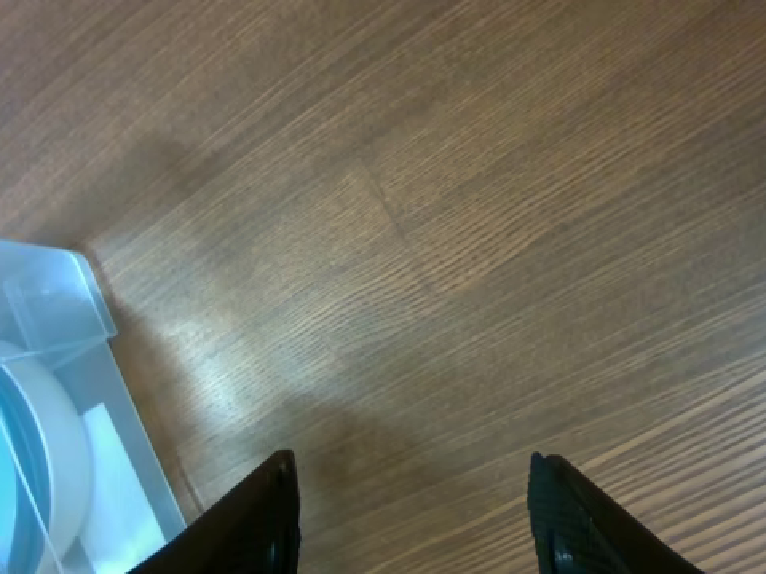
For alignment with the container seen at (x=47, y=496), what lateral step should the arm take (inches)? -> 8.8 in left
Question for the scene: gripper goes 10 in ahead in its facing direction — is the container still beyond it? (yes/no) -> no
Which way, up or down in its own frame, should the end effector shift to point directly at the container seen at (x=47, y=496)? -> down
